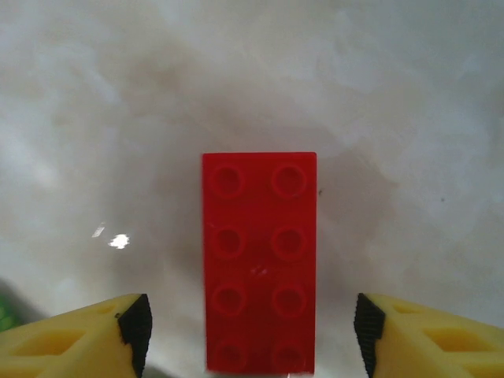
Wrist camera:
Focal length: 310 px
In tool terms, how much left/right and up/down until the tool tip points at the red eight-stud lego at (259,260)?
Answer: Right by 0.1 in, then up by 0.7 in.
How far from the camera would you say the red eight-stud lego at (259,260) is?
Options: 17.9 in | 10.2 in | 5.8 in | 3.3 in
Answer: 3.3 in
